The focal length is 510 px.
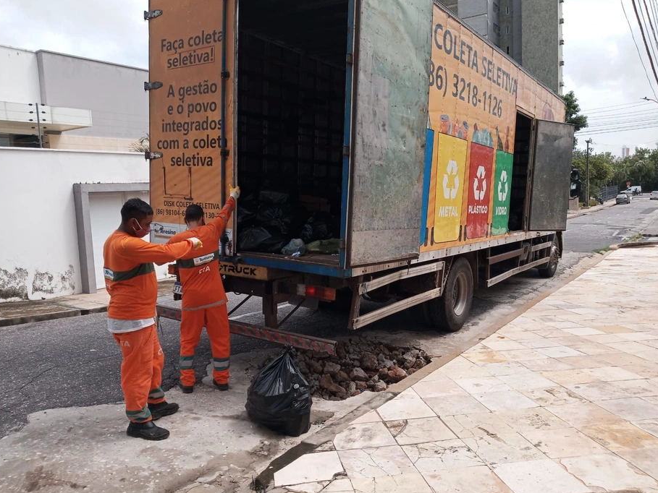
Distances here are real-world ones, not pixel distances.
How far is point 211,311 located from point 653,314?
20.7 ft

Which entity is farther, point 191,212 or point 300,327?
point 300,327

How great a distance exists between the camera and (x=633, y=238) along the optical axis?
18.7 meters

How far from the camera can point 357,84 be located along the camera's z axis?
376 centimetres

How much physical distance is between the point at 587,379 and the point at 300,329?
10.4 feet

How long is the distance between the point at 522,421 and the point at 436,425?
2.12 ft

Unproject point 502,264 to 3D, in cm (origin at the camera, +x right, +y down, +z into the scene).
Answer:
(281, 29, 821)

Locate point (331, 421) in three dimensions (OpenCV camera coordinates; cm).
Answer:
(2, 132, 382)

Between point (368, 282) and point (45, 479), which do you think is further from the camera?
point (368, 282)

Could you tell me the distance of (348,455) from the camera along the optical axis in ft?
10.5

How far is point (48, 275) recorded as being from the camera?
9214 mm

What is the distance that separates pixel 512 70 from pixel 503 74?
1.39 ft

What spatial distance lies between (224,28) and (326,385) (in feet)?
10.5

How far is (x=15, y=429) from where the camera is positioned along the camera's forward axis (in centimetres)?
361

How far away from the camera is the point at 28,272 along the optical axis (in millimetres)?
8918

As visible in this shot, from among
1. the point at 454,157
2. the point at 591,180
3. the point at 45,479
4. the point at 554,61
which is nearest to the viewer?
the point at 45,479

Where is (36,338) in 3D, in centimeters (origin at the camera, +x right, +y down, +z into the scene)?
(-358, 113, 626)

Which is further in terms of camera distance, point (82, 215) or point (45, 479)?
point (82, 215)

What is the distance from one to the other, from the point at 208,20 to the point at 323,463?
3.73 meters

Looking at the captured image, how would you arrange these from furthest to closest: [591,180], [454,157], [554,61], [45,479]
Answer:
[591,180], [554,61], [454,157], [45,479]

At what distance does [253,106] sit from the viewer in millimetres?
6172

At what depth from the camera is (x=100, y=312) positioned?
8.05 meters

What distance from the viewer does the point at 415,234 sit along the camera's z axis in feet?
15.5
